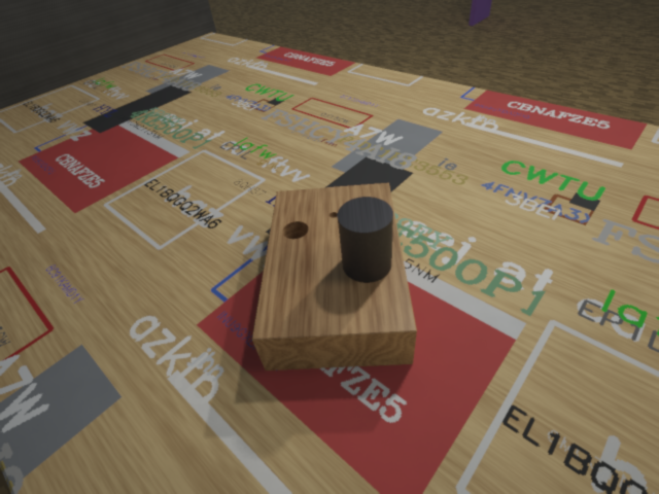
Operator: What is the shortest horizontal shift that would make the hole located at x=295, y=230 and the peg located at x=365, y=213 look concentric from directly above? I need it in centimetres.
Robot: About 6.1 cm
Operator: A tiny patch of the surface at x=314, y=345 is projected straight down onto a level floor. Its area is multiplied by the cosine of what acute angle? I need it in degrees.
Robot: About 90°
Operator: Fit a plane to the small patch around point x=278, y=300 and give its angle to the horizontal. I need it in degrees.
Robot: About 0°
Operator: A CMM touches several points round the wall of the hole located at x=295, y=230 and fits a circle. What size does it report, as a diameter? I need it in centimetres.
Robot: About 1.9 cm
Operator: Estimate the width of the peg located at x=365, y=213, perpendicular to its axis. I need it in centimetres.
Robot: About 3.1 cm
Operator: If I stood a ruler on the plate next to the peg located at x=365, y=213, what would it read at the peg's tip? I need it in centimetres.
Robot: About 4.2 cm
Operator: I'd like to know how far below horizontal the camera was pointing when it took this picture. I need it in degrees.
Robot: About 44°
